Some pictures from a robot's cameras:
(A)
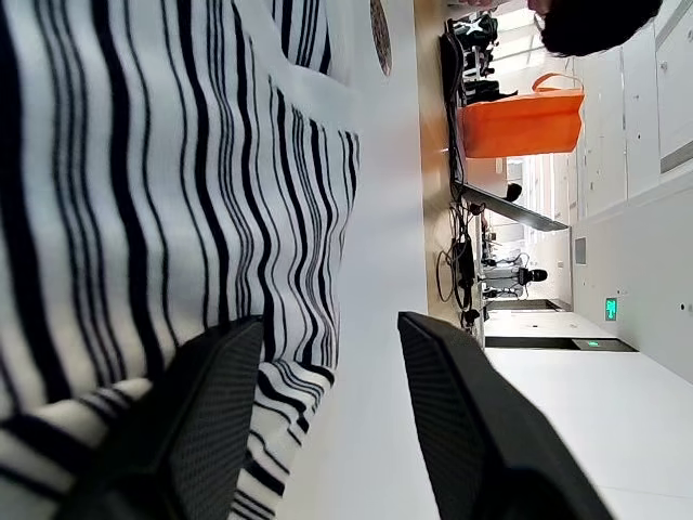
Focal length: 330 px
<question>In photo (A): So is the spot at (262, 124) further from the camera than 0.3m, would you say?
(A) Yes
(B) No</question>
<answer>B</answer>
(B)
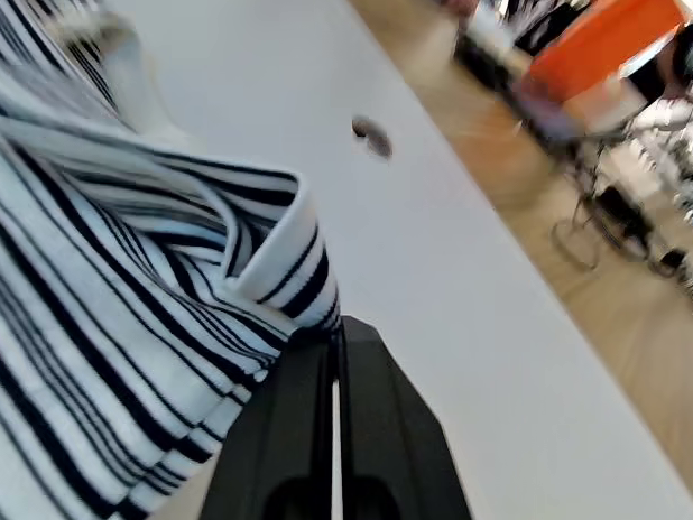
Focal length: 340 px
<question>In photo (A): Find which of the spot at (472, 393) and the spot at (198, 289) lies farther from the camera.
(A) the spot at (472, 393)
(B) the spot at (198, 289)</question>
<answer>B</answer>
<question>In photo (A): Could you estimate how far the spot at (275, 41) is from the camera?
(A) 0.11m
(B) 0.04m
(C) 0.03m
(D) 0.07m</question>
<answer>A</answer>
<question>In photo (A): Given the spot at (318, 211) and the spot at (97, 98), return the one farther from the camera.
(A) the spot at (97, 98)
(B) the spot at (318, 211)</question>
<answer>B</answer>
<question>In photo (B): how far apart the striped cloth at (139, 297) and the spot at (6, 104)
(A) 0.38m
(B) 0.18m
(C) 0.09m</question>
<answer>C</answer>
